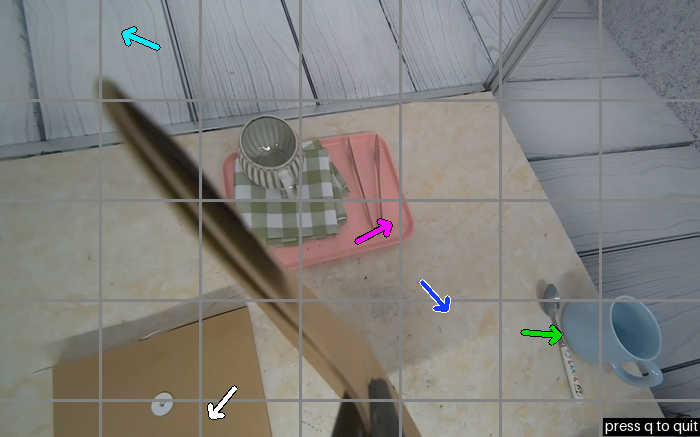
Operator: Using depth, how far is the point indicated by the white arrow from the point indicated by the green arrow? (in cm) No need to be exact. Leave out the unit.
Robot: 56
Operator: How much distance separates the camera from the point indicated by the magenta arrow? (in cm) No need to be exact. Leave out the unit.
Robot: 50
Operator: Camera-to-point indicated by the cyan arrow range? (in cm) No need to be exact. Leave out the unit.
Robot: 40
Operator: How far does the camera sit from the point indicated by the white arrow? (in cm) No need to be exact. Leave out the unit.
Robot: 36
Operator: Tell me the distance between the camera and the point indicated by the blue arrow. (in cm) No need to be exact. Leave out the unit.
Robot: 46
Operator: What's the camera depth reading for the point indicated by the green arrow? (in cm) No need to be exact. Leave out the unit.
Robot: 47
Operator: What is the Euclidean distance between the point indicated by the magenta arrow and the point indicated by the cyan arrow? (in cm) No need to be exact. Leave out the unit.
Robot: 47
